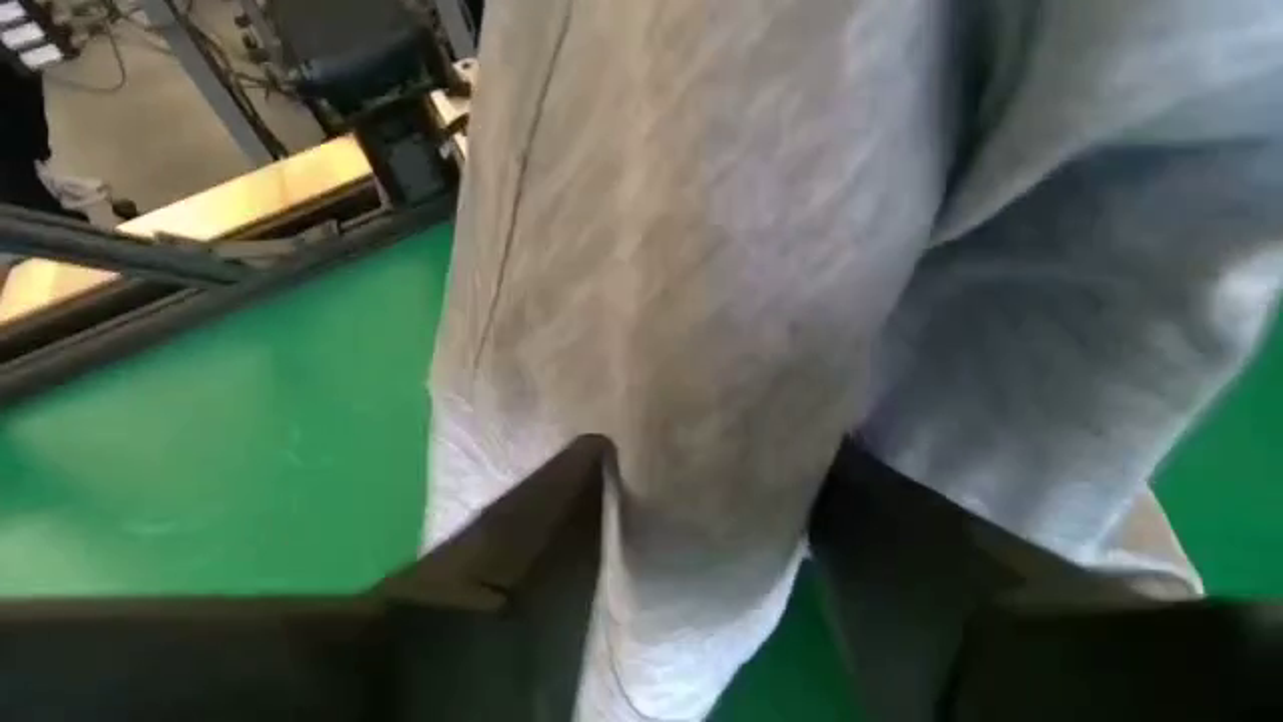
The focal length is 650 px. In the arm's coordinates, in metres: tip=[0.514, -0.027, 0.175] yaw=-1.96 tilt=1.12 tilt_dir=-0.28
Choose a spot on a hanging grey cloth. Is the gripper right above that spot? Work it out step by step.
Hanging grey cloth: at (712, 524)
Spot straight below the gripper: (700, 472)
Offset right in the image ≈ 0.001 m
Offset up in the image ≈ -0.008 m
Image right, in the arm's axes = (cos(yaw), sin(yaw)) = (cos(-1.96), sin(-1.96)) = (-0.379, -0.925)
Image up, in the arm's axes = (-sin(yaw), cos(yaw)) = (0.925, -0.379)
Move = offset right × image right + offset up × image up = 0.001 × (-0.379, -0.925) + (-0.008) × (0.925, -0.379) = (-0.008, 0.002) m
New position = tip + move = (0.514, -0.027) + (-0.008, 0.002) = (0.506, -0.025) m
Length of the move = √((-0.008)² + 0.002²) = 0.008 m
Lined up (within 0.02 m)? 0.008 < 0.02, so yes
